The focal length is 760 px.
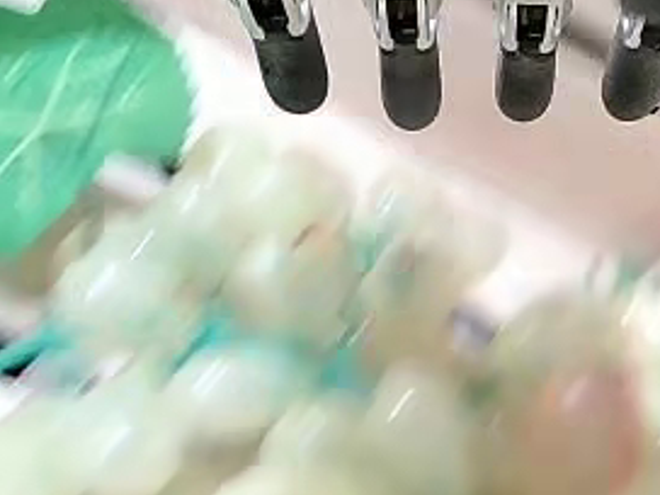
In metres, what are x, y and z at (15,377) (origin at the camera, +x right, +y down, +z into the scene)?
(-0.058, 0.025, 0.158)

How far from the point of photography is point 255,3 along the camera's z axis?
139 mm

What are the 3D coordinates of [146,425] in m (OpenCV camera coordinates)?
(-0.025, 0.026, 0.114)

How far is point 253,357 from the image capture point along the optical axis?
117 millimetres

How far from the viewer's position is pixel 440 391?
0.124m

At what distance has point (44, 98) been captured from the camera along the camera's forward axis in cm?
16.7

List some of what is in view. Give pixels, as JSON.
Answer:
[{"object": "green leaf", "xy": [18, 112]}]

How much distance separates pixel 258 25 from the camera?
14.1 centimetres

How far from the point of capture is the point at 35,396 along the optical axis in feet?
0.453

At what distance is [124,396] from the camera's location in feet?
0.382

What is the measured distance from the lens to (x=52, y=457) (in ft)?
0.387
